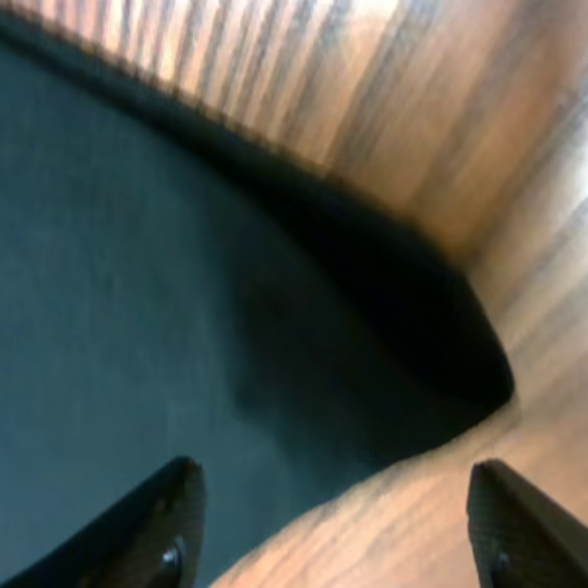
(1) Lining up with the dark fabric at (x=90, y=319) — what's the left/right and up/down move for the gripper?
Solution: Adjust 5.1cm left and 2.0cm up.
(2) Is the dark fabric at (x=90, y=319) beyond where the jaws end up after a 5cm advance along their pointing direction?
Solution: no
